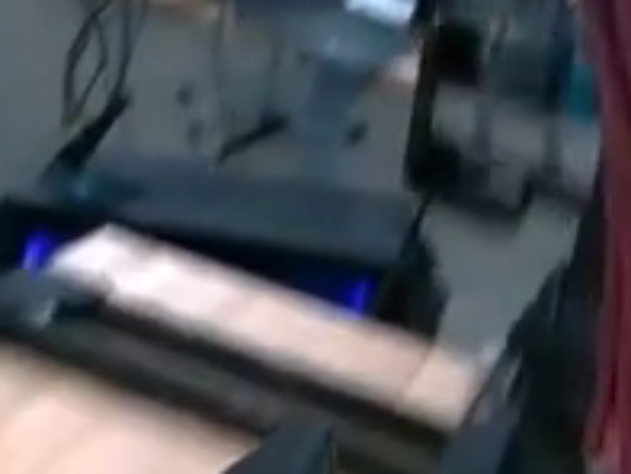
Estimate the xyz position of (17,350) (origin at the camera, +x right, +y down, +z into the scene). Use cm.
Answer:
(-19.0, 7.4, 68.6)

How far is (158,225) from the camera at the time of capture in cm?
130.4

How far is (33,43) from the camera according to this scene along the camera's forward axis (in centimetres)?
412.1

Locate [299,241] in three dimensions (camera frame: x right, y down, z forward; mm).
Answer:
(-17, 8, 1324)

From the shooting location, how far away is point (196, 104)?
11.714ft

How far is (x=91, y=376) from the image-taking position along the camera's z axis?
0.675 meters

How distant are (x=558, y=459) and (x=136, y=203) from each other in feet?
2.868

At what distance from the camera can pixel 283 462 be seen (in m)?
0.092

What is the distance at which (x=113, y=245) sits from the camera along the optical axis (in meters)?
0.841

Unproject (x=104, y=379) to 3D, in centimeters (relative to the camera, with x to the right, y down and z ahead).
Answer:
(-13.3, 9.2, 67.2)

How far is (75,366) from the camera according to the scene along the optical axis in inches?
26.68

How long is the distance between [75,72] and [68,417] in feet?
5.164

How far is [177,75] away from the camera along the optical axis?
3.676 meters

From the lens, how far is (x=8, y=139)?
10.912ft
